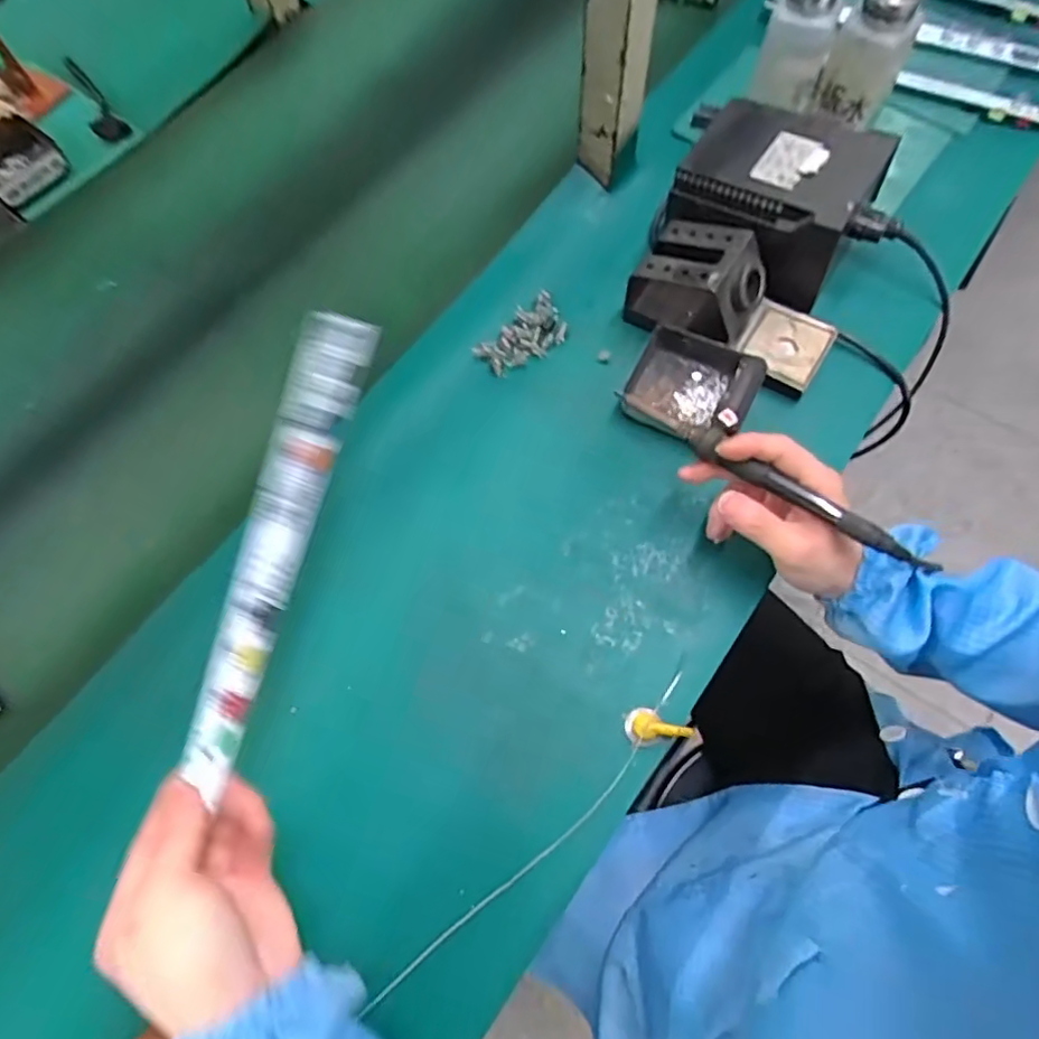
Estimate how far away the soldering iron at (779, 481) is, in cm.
41.9
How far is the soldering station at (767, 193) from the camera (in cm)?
53.3
